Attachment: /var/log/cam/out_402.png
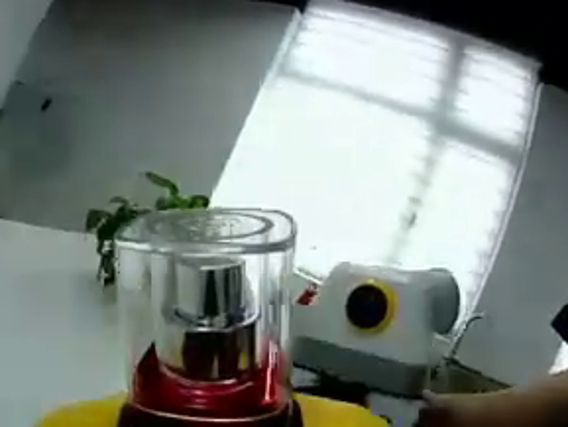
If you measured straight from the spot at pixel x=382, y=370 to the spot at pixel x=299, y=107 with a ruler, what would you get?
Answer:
2.61 m.
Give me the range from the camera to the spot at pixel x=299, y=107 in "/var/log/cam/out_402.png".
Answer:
2.68 m.
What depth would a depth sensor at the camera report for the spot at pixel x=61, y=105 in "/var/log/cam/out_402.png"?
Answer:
3.02 m.
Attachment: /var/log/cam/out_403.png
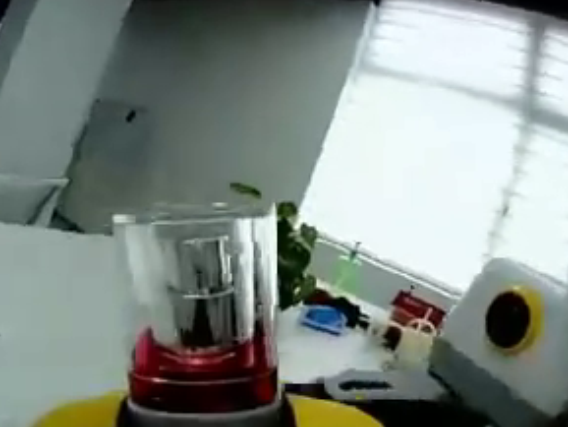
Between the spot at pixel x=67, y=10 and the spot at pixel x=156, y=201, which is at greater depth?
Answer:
The spot at pixel x=156, y=201.
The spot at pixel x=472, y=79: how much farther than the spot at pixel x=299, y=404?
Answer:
2.20 m.
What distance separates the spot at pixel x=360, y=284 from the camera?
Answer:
2.44 m.
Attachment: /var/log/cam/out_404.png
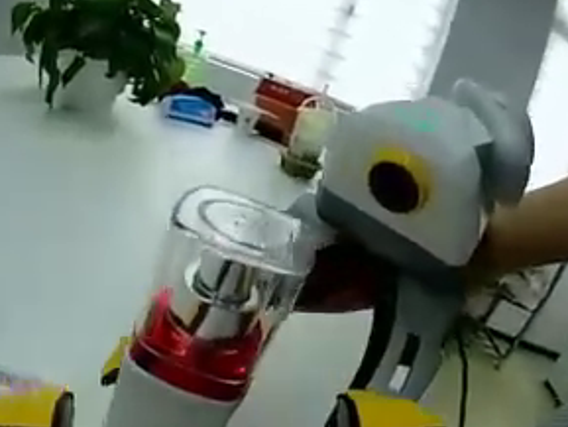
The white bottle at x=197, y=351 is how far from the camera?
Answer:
0.11 m.
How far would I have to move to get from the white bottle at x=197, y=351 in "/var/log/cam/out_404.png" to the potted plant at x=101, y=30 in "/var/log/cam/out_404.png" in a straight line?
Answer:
0.72 m.
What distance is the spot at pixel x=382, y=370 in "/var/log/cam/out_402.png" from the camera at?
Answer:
0.19 m.
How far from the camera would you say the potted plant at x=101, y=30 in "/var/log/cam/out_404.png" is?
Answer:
0.64 m.
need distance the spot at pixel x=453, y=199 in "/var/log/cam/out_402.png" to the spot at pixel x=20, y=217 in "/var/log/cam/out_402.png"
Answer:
3.25 m.
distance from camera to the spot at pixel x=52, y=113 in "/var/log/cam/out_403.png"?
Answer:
2.60 m.
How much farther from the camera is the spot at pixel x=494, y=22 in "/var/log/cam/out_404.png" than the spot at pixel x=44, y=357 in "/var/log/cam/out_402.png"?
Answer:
1.50 m.
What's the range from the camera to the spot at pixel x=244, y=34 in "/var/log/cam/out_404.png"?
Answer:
2.17 m.
